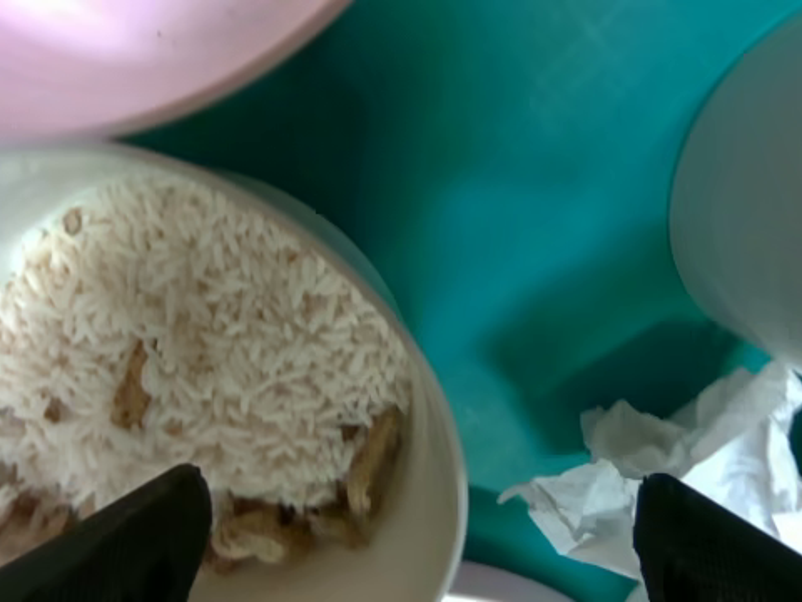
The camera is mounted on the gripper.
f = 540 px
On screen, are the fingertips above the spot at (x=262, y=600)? yes
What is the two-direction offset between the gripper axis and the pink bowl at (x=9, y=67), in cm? left by 6.8 centimeters, up by 6.8 centimeters
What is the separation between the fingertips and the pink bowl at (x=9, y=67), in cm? 10.0 centimeters
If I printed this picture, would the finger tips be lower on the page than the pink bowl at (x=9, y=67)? yes
